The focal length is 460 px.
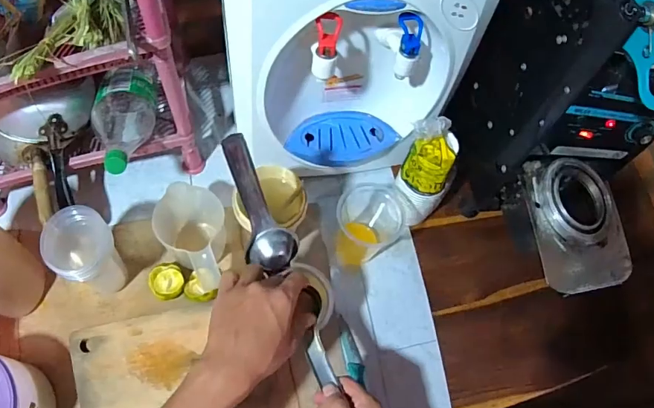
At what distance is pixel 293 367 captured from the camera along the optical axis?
2.032 ft

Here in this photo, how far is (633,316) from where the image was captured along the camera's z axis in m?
0.657

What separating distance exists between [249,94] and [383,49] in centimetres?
18.2

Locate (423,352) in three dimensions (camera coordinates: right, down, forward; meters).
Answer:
(0.149, 0.217, 0.647)

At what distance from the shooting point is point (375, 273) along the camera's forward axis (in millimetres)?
692

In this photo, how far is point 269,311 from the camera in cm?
42.0

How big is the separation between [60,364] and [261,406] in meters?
0.304

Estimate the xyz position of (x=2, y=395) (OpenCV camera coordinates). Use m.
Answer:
(-0.385, 0.226, 0.410)

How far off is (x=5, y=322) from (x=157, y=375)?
0.902 feet

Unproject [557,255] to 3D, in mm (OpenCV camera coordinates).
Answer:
(315, 62, 564)

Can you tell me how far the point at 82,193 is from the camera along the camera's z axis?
689 millimetres

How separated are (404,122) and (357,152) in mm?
85

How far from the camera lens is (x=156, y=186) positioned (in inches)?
28.34

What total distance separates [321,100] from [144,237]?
341 millimetres

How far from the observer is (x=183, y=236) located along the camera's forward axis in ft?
2.267

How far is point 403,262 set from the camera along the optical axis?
27.75 inches

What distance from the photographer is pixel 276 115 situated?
592 mm
